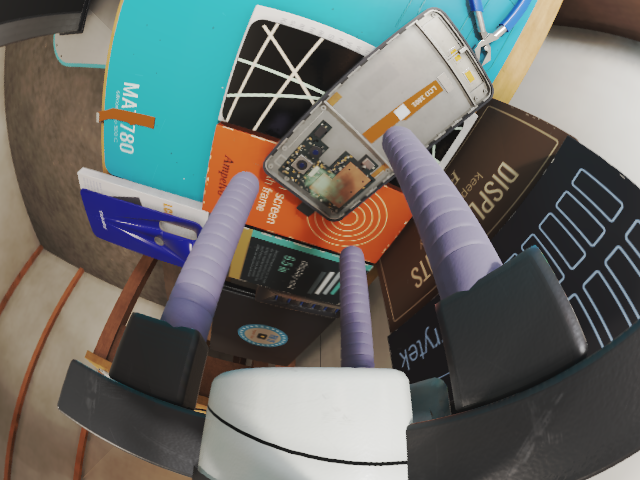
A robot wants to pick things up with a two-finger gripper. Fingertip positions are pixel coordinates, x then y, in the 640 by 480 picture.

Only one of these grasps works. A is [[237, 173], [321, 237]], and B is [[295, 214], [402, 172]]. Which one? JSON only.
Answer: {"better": "B", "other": "misses"}

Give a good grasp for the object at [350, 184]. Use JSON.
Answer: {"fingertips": [[322, 70], [352, 98]]}

